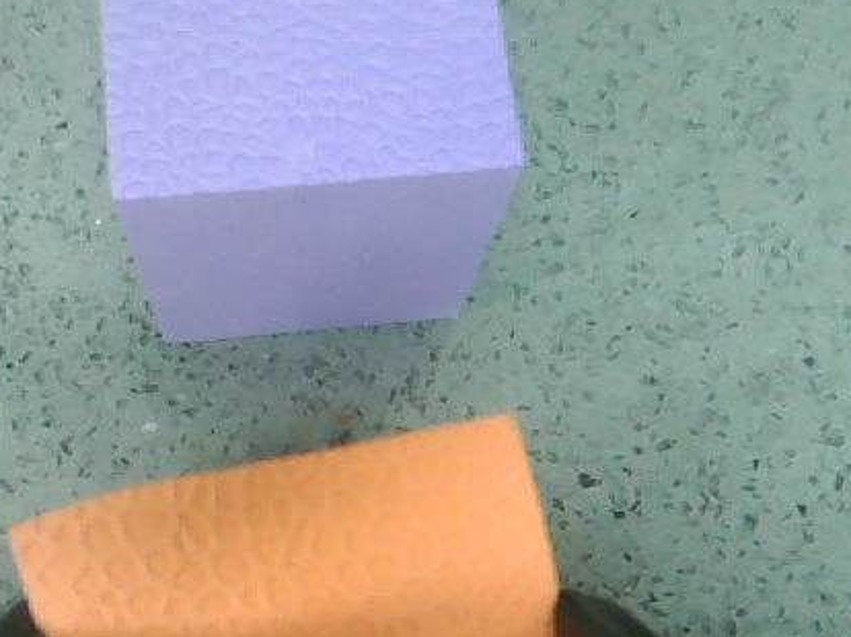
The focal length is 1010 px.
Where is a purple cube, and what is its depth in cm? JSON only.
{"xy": [315, 142], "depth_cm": 14.5}
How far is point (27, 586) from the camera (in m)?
0.105
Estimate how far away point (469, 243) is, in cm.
16.7
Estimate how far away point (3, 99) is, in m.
0.214
